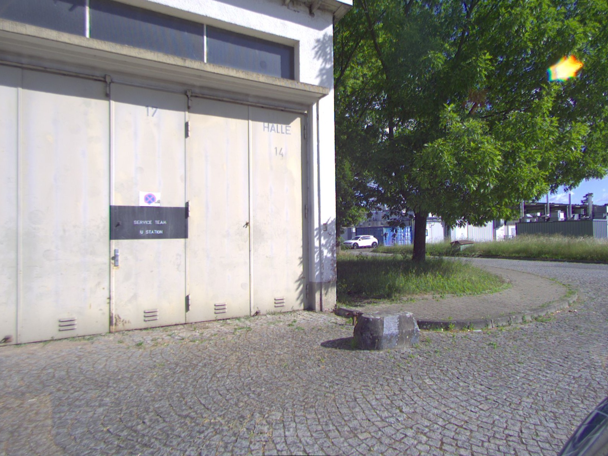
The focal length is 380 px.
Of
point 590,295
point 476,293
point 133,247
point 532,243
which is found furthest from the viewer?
point 532,243

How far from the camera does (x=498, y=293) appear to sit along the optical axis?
9003mm

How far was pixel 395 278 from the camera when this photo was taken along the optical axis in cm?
905

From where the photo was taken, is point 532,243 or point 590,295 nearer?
point 590,295

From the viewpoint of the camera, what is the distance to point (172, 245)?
19.3 feet

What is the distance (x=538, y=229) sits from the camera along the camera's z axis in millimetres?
32391

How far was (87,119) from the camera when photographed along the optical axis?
5309 millimetres

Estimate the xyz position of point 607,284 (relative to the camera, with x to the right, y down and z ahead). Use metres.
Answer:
(9.19, 1.63, 11.51)

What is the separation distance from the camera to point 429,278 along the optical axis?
9.08 m

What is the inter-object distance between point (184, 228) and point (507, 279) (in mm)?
9689

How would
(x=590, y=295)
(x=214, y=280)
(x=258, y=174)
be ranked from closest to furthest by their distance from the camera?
(x=214, y=280), (x=258, y=174), (x=590, y=295)

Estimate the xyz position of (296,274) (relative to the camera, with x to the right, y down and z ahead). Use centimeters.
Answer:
(-15, 81, 687)

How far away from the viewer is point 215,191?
244 inches

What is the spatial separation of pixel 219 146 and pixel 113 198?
1.80 metres

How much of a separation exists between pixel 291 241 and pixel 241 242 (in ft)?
3.14

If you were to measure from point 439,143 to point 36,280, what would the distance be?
691 cm

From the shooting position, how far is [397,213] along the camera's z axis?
13222 millimetres

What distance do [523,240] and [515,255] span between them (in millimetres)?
2065

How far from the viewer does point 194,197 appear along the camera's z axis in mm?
6025

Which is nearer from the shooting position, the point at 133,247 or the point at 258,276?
the point at 133,247

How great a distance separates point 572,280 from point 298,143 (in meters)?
11.0

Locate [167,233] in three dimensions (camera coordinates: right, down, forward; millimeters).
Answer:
(-2111, 88, 5815)

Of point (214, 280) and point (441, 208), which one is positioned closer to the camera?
point (214, 280)
